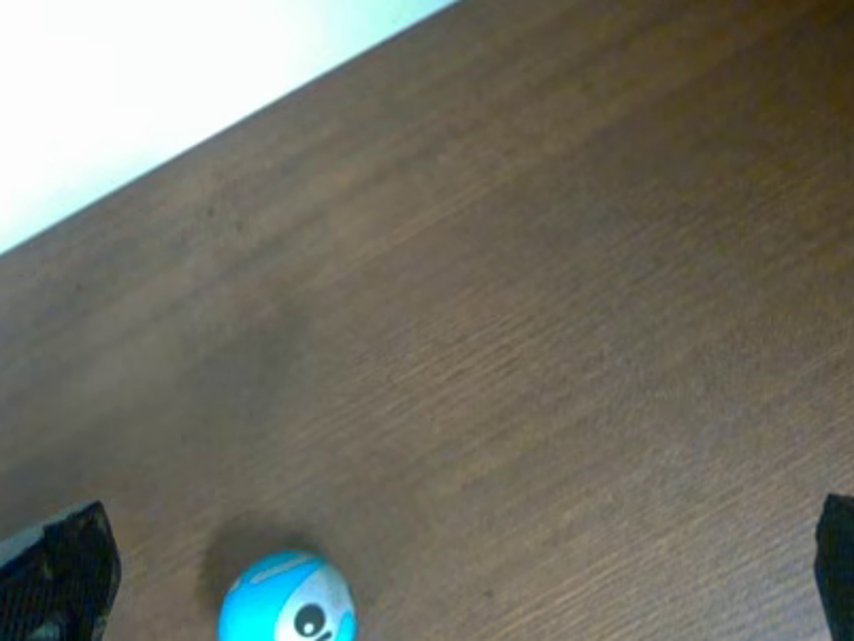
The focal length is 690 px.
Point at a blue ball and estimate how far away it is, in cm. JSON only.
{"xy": [290, 622], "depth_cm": 28.1}
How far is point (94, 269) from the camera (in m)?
0.442
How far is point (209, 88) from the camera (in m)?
0.441
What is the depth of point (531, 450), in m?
0.348
